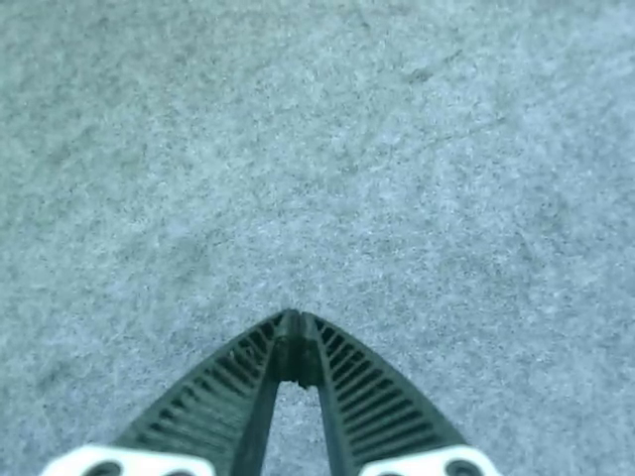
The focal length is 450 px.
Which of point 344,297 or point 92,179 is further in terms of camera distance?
point 92,179

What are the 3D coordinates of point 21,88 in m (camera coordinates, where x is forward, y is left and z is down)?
(0.229, 0.158, -0.077)

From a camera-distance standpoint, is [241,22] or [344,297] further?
[241,22]

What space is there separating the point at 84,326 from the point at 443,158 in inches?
6.92

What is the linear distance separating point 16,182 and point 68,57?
2.81 inches

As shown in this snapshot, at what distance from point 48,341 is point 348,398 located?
160mm

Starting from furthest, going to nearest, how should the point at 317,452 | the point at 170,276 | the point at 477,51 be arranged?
the point at 477,51 → the point at 170,276 → the point at 317,452

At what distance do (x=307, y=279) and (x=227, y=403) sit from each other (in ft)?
0.342

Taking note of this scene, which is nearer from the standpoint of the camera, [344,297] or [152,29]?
[344,297]

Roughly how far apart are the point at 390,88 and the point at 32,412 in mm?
214

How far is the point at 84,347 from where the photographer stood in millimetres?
191

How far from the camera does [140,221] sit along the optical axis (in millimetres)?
206

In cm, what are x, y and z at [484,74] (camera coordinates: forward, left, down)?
(21.8, -7.5, -7.9)

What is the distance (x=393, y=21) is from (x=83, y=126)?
163 millimetres

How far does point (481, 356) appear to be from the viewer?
183 mm

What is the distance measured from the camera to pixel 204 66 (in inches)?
8.93

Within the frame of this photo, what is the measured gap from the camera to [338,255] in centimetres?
19.6

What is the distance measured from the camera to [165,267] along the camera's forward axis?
0.199 metres

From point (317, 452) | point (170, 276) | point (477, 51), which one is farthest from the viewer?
point (477, 51)

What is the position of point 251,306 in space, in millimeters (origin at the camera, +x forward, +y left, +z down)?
(192, 33, 29)

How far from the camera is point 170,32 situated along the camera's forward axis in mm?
233

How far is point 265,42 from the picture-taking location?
229mm

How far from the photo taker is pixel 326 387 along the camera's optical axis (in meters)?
0.099
